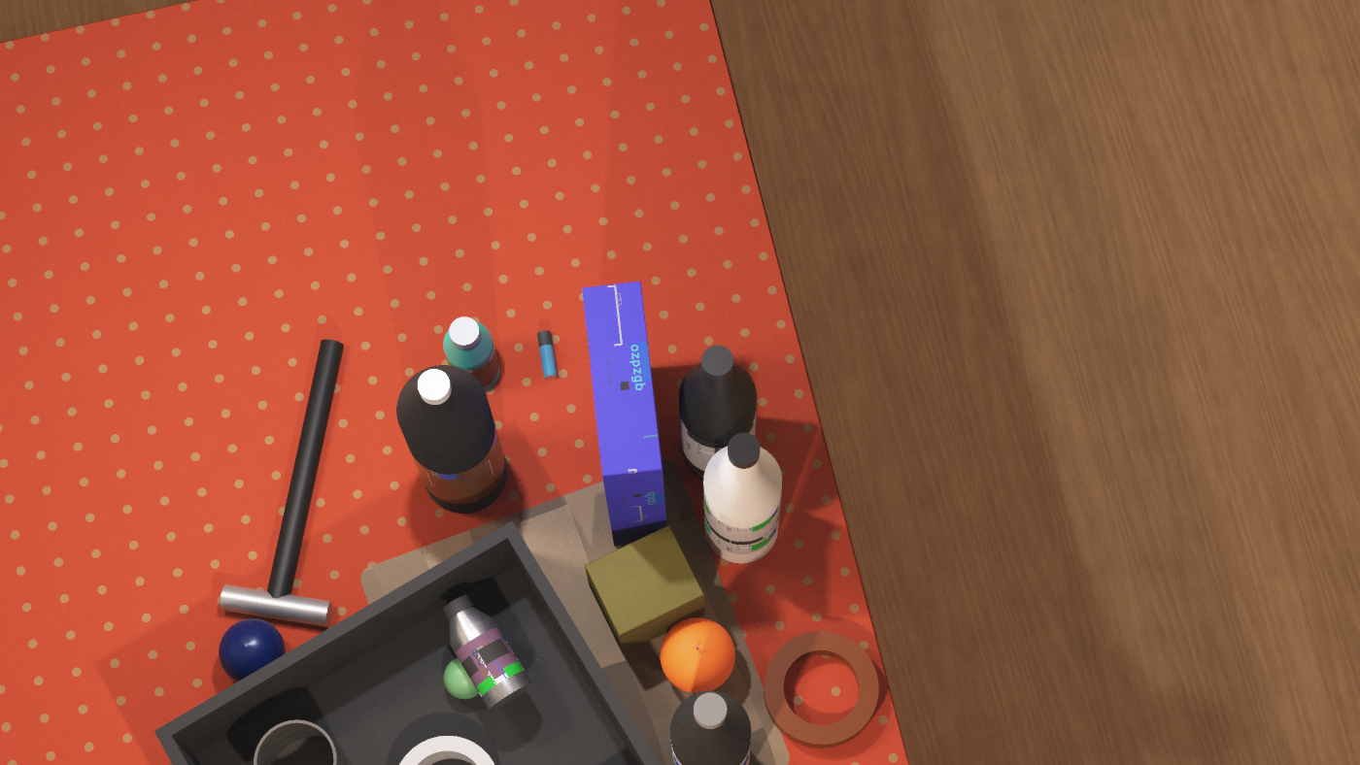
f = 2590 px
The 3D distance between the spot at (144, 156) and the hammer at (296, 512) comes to 1.5 ft.
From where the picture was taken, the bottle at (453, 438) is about 8.0 ft away.
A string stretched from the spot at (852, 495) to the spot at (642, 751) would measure 3.7 ft.
